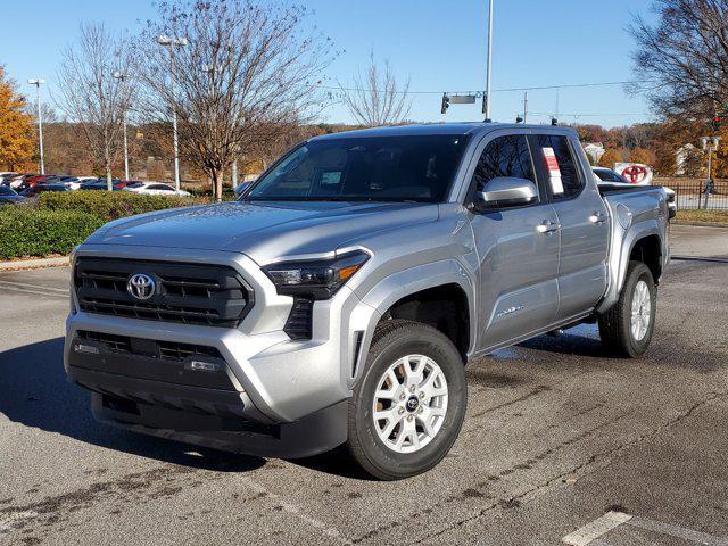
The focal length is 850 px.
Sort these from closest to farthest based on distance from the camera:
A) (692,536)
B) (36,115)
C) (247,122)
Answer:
1. (692,536)
2. (247,122)
3. (36,115)

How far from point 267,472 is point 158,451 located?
2.57 ft

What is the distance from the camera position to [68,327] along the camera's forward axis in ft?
14.7

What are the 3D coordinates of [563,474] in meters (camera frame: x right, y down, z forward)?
(1.07, 1.08, 4.54)

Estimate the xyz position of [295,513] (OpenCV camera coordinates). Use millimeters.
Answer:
(-326, 1140, 4035)

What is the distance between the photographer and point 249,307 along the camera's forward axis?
3887 mm

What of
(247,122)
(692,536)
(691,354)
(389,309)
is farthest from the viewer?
(247,122)

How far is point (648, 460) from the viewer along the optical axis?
4.77 m

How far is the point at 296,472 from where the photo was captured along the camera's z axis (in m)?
4.61

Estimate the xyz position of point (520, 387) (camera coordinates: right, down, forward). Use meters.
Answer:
(1.18, 0.86, 6.41)

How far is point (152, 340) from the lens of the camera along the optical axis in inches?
161

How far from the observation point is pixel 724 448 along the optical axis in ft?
16.3

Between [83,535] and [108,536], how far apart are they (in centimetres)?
12

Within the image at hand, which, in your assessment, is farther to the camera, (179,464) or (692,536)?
(179,464)

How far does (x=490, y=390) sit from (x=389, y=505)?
2.35m

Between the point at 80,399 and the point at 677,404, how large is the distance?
4226mm

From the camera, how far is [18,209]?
17.1m

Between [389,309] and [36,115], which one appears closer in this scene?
[389,309]

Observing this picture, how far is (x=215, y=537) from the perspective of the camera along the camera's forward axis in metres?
3.78

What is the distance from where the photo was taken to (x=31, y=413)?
5797mm

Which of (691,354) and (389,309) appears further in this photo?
(691,354)

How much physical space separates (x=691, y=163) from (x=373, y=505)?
6754 centimetres

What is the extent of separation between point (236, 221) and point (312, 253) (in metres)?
0.67
